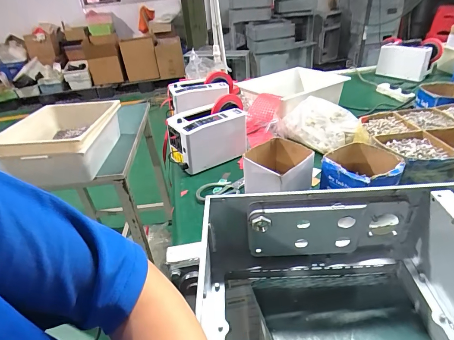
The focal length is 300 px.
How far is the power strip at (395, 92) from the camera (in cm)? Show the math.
Endpoints: (377, 85), (412, 98)
Physical span ≈ 15.9 cm
Span in the image = sqrt((412 - 377)^2 + (98 - 85)^2) = 37 px
Distance from the camera = focal length * physical span / span in the image = 300 * 15.9 / 37 = 128.9 cm
